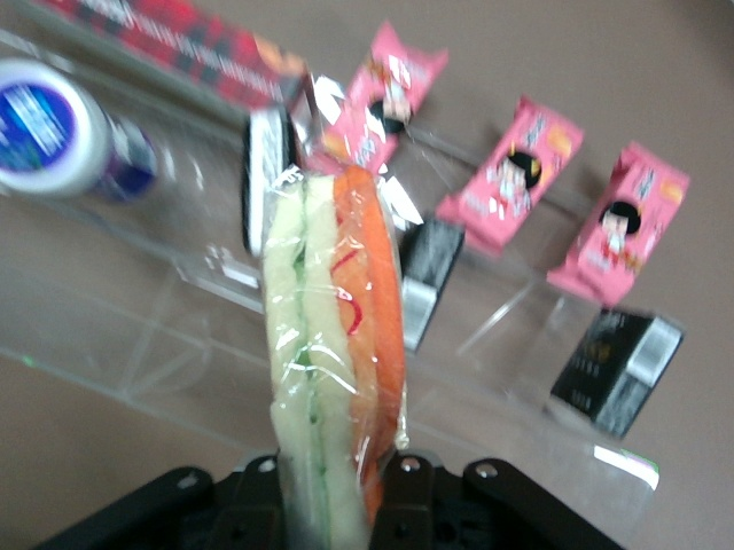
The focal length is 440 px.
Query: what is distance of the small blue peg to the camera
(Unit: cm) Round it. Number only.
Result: Can't see any small blue peg
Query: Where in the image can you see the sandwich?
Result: [334, 343]
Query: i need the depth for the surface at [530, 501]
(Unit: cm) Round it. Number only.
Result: 9
